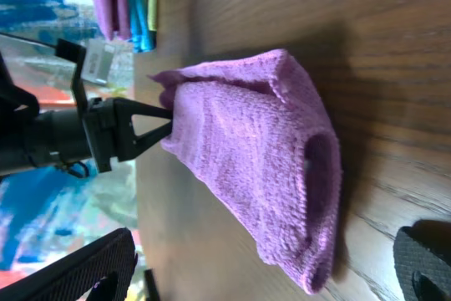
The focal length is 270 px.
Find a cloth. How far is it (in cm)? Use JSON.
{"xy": [114, 20], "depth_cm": 48.0}
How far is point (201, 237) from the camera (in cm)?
30.6
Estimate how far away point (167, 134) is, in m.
0.328
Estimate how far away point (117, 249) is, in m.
0.084
